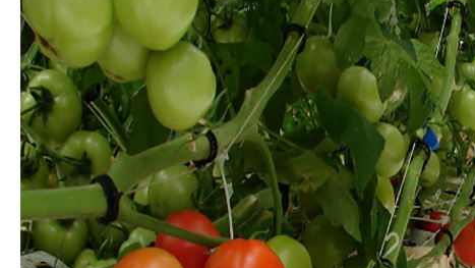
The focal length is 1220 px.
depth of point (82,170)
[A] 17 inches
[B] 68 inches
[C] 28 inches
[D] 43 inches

[D] 43 inches

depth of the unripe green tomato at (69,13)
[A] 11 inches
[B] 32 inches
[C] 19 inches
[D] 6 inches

[B] 32 inches

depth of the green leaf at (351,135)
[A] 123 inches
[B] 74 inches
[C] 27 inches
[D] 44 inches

[D] 44 inches

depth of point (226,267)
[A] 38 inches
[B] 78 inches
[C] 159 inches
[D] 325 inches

[A] 38 inches

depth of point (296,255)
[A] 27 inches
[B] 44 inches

[B] 44 inches

